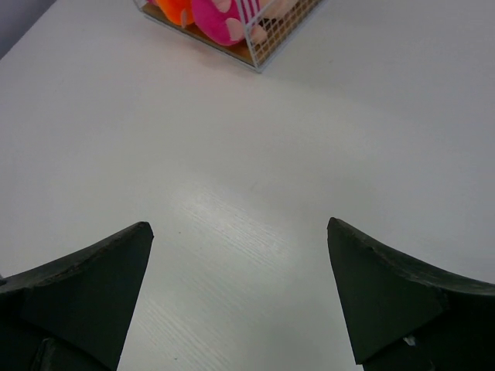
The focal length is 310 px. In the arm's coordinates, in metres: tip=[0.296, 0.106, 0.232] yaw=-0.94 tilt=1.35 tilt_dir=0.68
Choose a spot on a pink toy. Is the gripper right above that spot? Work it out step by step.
Pink toy: pixel (217, 17)
Spot straight below the gripper: (289, 290)
Offset right in the image ~ -0.056 m
Offset up in the image ~ 0.322 m
Image right, in the arm's axes = (cos(yaw), sin(yaw)) = (cos(-0.94), sin(-0.94)) = (0.590, -0.808)
Image up, in the arm's axes = (-sin(yaw), cos(yaw)) = (0.808, 0.590)
Move = offset right * image right + offset up * image up = -0.056 * (0.590, -0.808) + 0.322 * (0.808, 0.590) = (0.227, 0.235) m
Goal = tip + move = (0.296, 0.106) + (0.227, 0.235) = (0.523, 0.341) m
Length of the move = sqrt(0.227**2 + 0.235**2) = 0.327 m
Lined up (within 0.02 m)? 0.327 >= 0.02, so no
